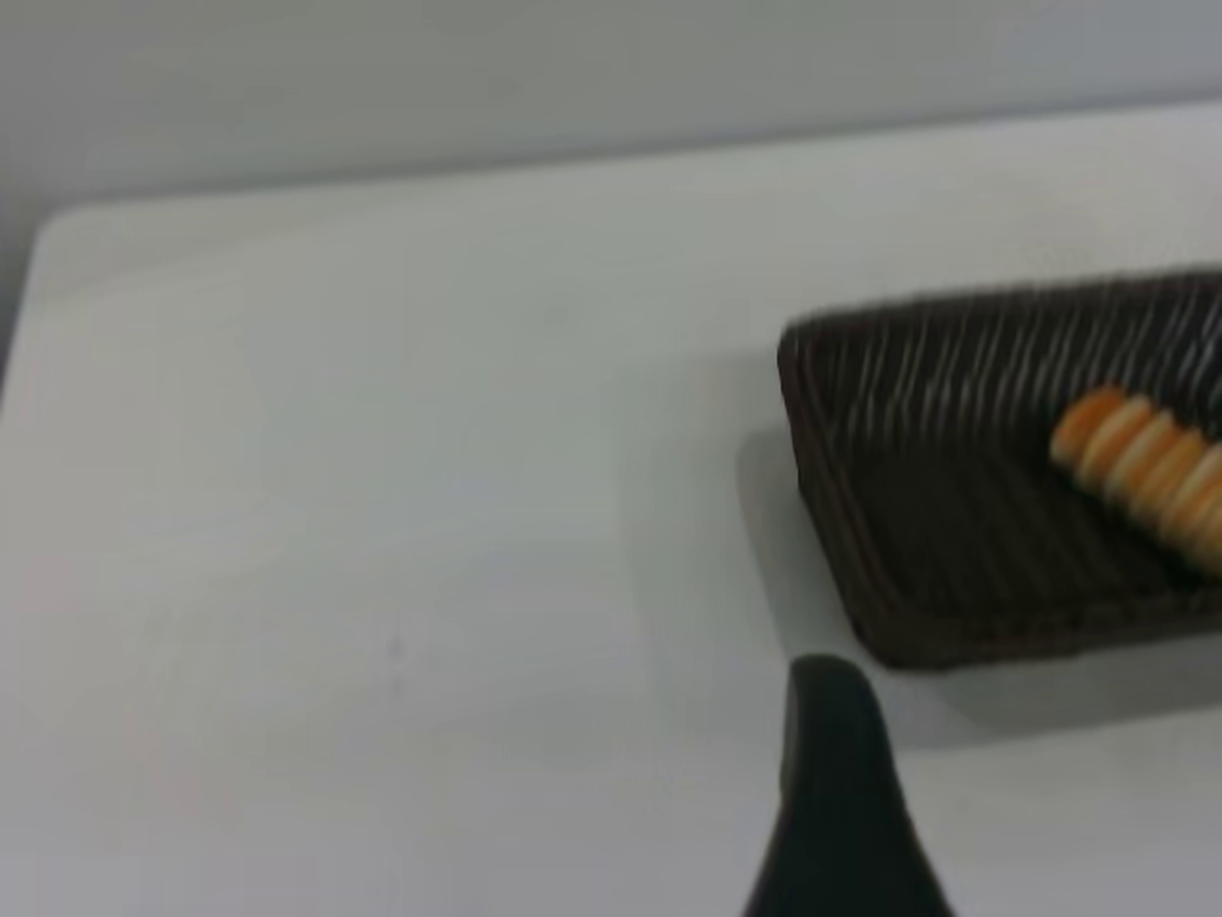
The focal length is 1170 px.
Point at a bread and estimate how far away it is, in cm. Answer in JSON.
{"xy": [1146, 469], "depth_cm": 59.6}
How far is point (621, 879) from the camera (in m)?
0.52
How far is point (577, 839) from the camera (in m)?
0.53
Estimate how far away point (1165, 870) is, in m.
0.52
